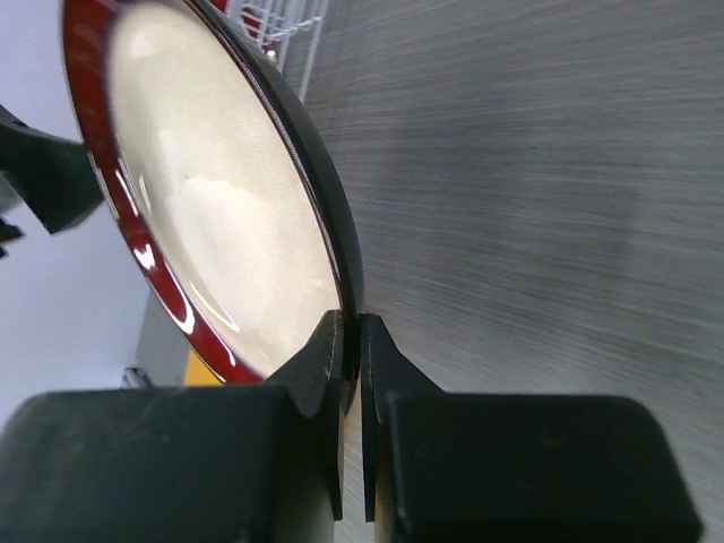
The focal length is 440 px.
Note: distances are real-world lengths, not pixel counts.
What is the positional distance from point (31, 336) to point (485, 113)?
2.467 feet

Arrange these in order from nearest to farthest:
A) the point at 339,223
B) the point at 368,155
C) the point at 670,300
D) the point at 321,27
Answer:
the point at 339,223 → the point at 670,300 → the point at 368,155 → the point at 321,27

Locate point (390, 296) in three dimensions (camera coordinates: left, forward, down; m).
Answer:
(-0.020, 0.332, 0.019)

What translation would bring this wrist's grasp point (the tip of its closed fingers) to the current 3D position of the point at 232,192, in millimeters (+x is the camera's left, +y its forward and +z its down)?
(48, 23, -48)

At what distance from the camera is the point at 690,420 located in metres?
0.188

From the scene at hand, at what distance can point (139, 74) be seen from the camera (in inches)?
7.01

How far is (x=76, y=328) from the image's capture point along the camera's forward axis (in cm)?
72.6

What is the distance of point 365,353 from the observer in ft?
0.347

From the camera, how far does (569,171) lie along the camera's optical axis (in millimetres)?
244

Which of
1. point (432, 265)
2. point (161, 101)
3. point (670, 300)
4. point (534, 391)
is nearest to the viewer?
point (161, 101)

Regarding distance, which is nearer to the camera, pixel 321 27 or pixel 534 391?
pixel 534 391

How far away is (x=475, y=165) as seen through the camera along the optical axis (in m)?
0.292

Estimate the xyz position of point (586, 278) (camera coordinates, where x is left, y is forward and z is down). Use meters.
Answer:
(-0.116, 0.229, 0.004)

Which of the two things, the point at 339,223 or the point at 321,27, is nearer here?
the point at 339,223

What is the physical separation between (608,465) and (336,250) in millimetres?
90

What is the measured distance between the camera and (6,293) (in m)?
0.657

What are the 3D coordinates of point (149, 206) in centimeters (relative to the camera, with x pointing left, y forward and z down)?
(11.5, 23.7, -3.5)

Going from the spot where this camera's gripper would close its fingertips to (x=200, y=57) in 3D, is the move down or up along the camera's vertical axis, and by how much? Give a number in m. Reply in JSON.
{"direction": "up", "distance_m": 0.088}

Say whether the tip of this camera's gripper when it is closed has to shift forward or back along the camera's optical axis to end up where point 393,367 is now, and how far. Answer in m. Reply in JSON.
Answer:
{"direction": "back", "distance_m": 0.055}

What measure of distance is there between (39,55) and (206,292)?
2.053ft

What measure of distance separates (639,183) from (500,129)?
0.309 ft

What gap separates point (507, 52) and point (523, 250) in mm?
133

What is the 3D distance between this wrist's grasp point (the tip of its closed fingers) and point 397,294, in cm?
18.0

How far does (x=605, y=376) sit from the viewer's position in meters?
0.215

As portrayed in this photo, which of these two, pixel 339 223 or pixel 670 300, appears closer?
pixel 339 223

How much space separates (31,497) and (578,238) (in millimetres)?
249

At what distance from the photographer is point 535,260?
0.251 metres
